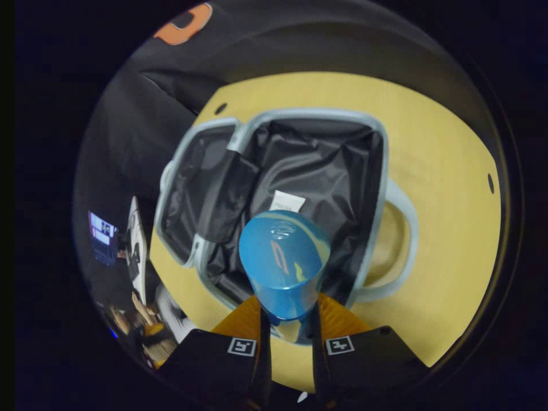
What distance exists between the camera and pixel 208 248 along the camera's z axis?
303mm

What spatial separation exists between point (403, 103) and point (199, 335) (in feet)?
1.703

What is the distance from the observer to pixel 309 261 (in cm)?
6.5

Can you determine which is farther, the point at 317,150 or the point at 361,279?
the point at 317,150

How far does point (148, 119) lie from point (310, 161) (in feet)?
2.264

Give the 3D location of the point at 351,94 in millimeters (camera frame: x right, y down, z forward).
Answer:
(173, -303, 343)

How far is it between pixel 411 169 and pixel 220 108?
23.15 inches

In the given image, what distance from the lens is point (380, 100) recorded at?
31.0 cm

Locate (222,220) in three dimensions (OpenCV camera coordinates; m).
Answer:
(-0.084, 0.027, 0.301)

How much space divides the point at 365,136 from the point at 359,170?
61 mm

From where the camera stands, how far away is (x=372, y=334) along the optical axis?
0.193ft

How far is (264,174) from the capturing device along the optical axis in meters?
0.333

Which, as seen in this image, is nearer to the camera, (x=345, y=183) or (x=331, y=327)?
(x=331, y=327)

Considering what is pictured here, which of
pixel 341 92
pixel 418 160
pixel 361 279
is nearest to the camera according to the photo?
pixel 361 279

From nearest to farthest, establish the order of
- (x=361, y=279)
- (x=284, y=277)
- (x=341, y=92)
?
(x=284, y=277) → (x=361, y=279) → (x=341, y=92)

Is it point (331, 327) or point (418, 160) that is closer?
point (331, 327)

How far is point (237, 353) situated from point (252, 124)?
35.3cm

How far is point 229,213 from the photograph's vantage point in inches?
12.03

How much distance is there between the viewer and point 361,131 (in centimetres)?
23.8

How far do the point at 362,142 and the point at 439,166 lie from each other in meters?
0.165

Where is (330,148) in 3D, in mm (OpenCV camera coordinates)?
(90, -107, 284)

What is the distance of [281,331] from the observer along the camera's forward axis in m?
0.108

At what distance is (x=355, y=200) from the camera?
251mm
